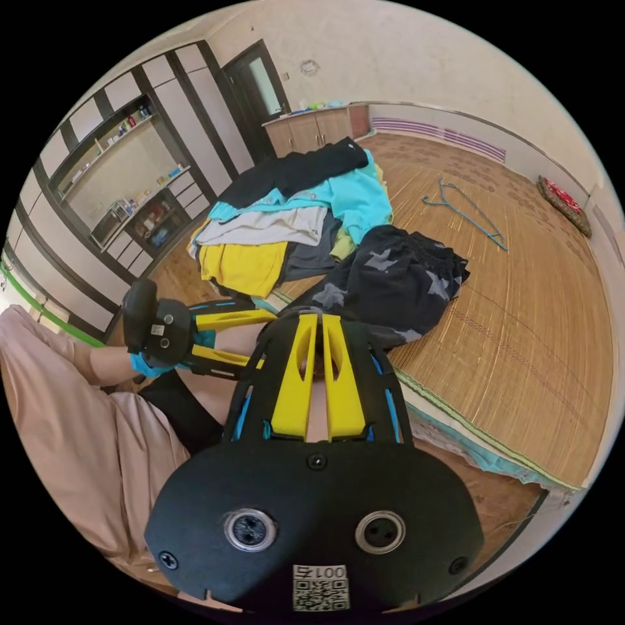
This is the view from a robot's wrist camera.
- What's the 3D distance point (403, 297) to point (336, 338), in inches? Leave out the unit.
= 10.7
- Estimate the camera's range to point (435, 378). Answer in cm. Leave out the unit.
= 27.3
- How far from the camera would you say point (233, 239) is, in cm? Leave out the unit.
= 51.9
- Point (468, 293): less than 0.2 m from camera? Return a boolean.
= False
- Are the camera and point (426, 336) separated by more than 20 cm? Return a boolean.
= True
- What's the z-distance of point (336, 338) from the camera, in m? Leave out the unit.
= 0.097
